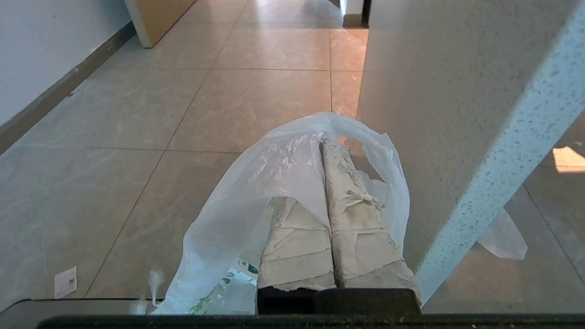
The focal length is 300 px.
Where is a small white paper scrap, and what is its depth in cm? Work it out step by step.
Position in the image: (65, 281)
Endpoints: (54, 282), (77, 282)
Apparent size = 77 − 54 = 23 px
Real size ≈ 5.8 cm
Depth = focal length × real size / apparent size = 300 × 5.8 / 23 = 75.7 cm
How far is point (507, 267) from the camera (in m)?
0.751
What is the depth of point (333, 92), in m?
1.318
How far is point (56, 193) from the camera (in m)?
0.943
